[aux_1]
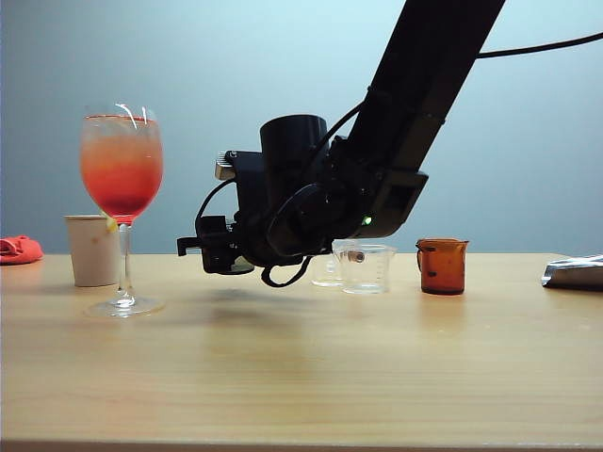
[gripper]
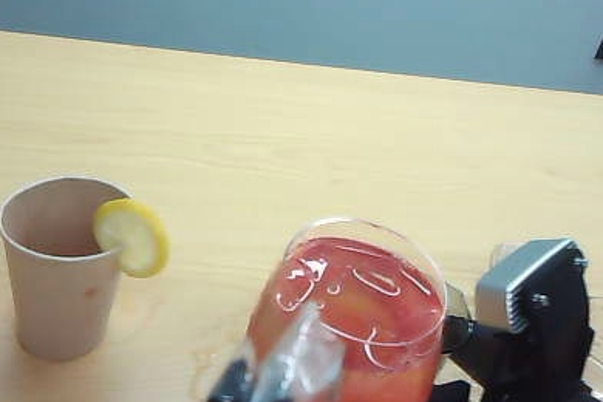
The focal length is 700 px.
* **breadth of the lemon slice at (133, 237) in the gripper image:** 4.8 centimeters
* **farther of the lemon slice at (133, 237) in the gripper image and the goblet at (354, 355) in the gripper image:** The lemon slice
